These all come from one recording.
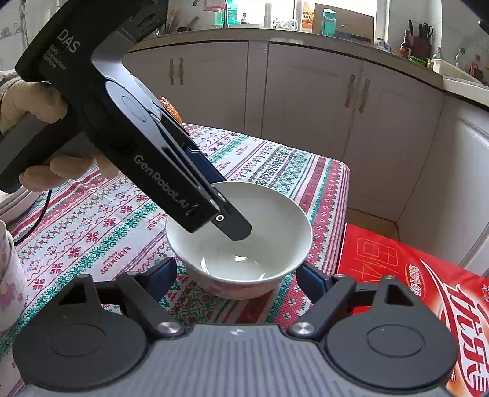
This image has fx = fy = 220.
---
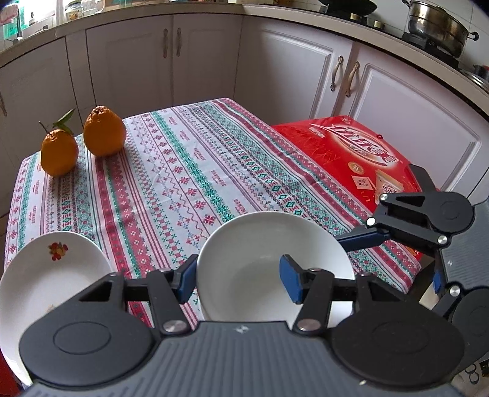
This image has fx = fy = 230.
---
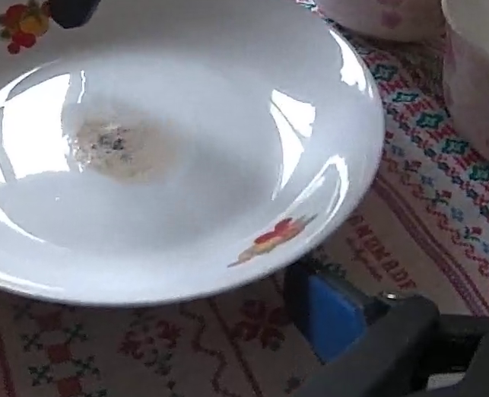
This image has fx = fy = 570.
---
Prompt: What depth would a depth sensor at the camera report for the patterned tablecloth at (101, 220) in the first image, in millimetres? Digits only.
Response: 234

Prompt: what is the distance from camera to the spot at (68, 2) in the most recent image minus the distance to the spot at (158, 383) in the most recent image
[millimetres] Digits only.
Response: 47

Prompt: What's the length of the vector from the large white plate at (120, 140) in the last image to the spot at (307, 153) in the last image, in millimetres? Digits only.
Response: 64

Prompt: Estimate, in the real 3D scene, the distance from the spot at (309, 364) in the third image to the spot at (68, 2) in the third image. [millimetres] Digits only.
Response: 149

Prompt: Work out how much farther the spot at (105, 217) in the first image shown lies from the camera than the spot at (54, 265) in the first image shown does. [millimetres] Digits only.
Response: 63

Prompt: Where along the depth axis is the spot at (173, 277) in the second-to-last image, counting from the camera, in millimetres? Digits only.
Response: 110

